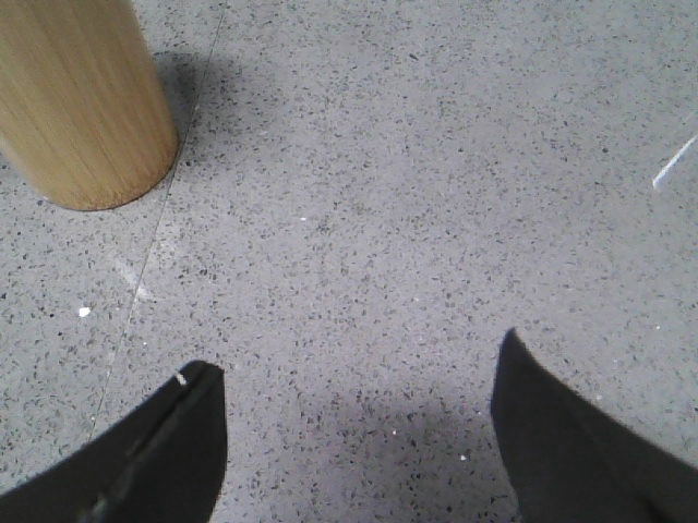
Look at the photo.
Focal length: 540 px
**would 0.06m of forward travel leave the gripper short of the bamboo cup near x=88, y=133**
Yes

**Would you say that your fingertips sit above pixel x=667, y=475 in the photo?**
Yes

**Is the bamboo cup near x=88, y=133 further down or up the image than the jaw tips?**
Up

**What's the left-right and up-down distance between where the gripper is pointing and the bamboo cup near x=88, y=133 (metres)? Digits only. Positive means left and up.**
+0.114, +0.036

